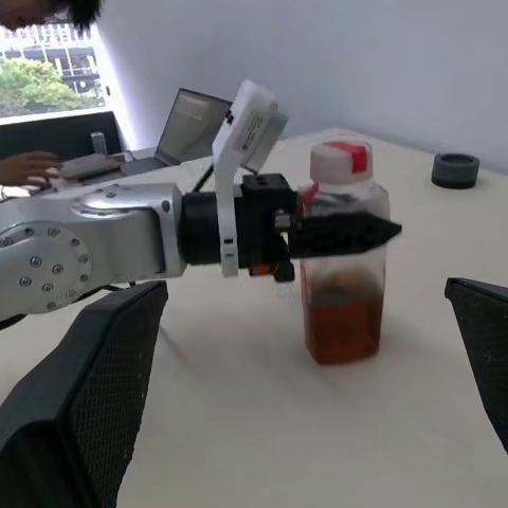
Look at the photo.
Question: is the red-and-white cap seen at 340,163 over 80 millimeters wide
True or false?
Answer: False.

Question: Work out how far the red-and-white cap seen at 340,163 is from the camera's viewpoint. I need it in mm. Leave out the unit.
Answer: 248

